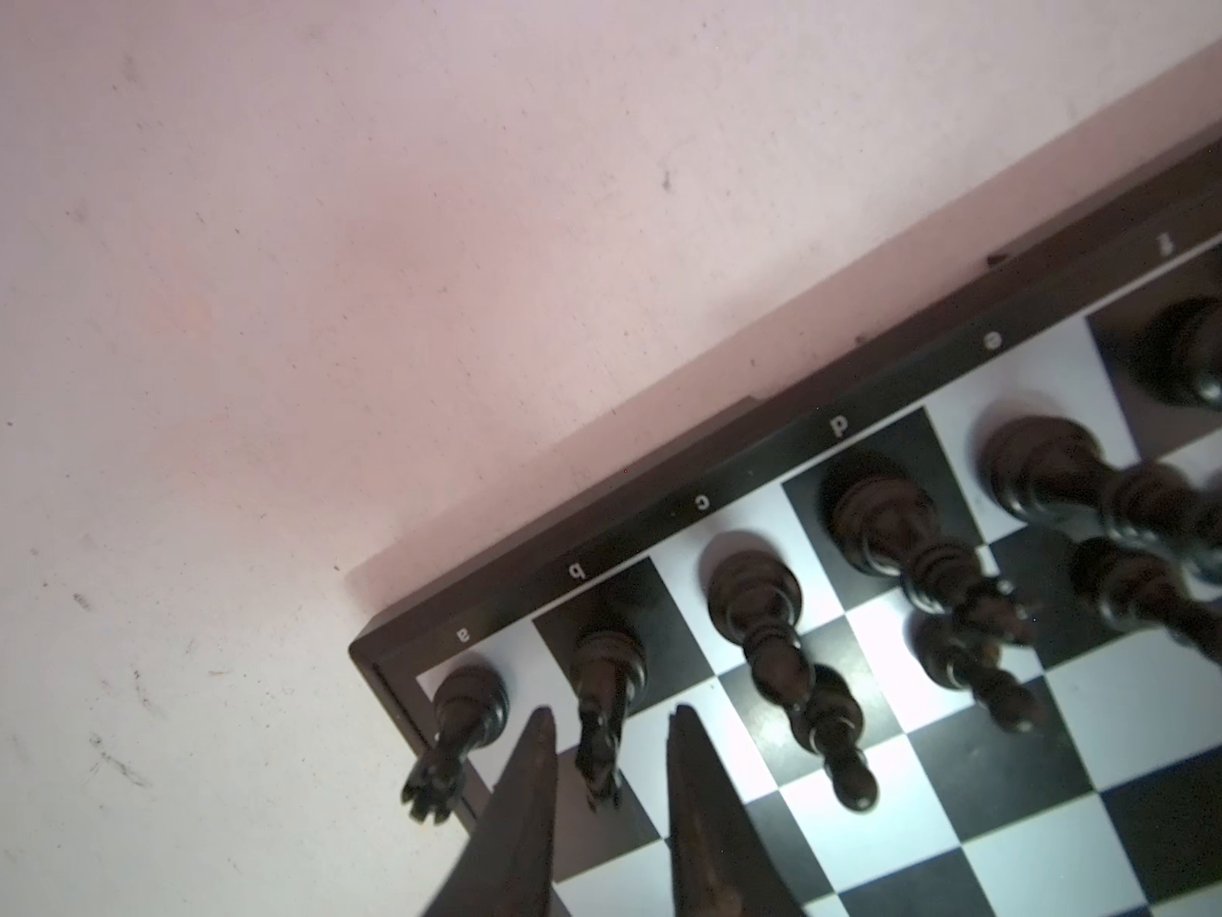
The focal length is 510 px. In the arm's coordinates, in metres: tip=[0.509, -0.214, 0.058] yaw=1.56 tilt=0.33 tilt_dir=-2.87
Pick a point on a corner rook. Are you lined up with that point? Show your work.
Corner rook: at (467, 708)
Going straight down, the gripper lands at: (600, 746)
Gap right in the image ≈ -0.032 m
Gap up in the image ≈ -0.005 m (measured in the arm's xy plane; from this camera angle, the point appears above the landing spot)
Image right, in the arm's axes = (cos(yaw), sin(yaw)) = (cos(1.56), sin(1.56)) = (0.011, 1.000)
Image up, in the arm's axes = (-sin(yaw), cos(yaw)) = (-1.000, 0.011)
Move = gap right × image right + gap up × image up = -0.032 × (0.011, 1.000) + (-0.005) × (-1.000, 0.011) = (0.005, -0.032) m
New position = tip + move = (0.509, -0.214) + (0.005, -0.032) = (0.514, -0.246) m
Distance to move = √(0.005² + (-0.032)²) = 0.032 m
Lined up (within 0.02 m)? 0.032 ≥ 0.02, so no
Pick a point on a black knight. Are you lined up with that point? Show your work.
Black knight: at (607, 690)
Going straight down, the gripper lands at: (600, 746)
Gap right in the image ≈ 0.000 m
Gap up in the image ≈ 0.005 m
Image right, in the arm's axes = (cos(yaw), sin(yaw)) = (cos(1.56), sin(1.56)) = (0.011, 1.000)
Image up, in the arm's axes = (-sin(yaw), cos(yaw)) = (-1.000, 0.011)
Move = gap right × image right + gap up × image up = 0.000 × (0.011, 1.000) + 0.005 × (-1.000, 0.011) = (-0.005, 0.000) m
New position = tip + move = (0.509, -0.214) + (-0.005, 0.000) = (0.504, -0.214) m
Distance to move = √((-0.005)² + 0.000²) = 0.005 m
Lined up (within 0.02 m)? 0.005 < 0.02, so yes
